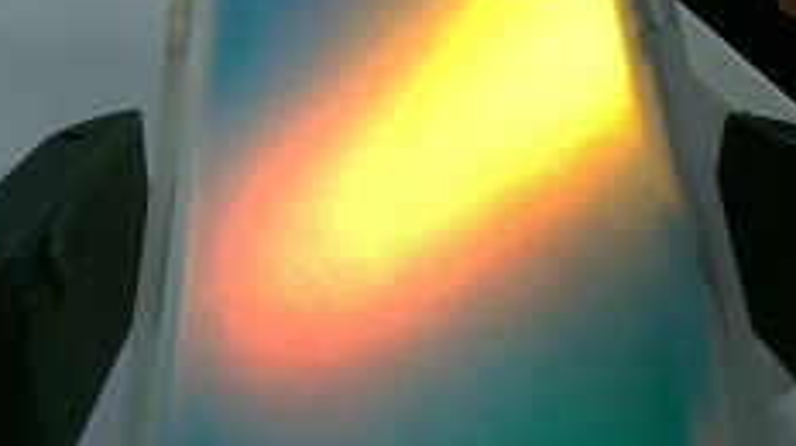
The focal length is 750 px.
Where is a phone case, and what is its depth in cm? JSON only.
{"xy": [430, 382], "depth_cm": 7.8}
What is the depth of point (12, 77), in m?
0.21
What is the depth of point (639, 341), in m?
0.08
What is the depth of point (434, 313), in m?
0.08
